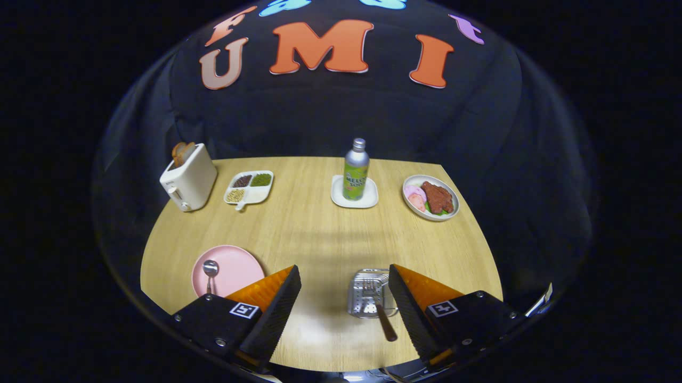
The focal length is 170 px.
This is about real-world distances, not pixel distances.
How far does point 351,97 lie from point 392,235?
0.550 meters

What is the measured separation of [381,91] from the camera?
50.4 cm

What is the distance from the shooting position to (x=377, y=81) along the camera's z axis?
47.0 cm

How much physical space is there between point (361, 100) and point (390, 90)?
0.385ft

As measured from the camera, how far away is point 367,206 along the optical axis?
1.529 feet

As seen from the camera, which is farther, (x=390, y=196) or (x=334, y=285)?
(x=390, y=196)

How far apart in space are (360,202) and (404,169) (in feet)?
0.879

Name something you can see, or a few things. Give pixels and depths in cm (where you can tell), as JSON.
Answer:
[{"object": "spoon", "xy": [210, 272], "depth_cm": 27.5}, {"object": "counter", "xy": [319, 228], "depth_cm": 41.9}, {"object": "wire cutlery holder", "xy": [368, 300]}, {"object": "bottle", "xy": [356, 169], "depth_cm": 39.7}, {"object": "pink plate", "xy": [237, 265], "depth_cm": 31.1}]

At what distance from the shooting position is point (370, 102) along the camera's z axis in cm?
54.5

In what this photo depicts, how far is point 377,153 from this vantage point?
2.380 ft

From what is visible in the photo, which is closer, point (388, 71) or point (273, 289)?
point (273, 289)

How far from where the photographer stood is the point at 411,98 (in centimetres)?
51.6

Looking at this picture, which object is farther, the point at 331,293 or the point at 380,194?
the point at 380,194

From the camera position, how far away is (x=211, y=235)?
36.3 centimetres

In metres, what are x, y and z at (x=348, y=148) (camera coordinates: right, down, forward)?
(0.016, -0.244, 0.712)

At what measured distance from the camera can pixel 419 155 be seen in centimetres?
71.6

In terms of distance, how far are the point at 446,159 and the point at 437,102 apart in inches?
12.33

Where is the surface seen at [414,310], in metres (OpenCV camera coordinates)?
(0.038, 0.070, 0.071)
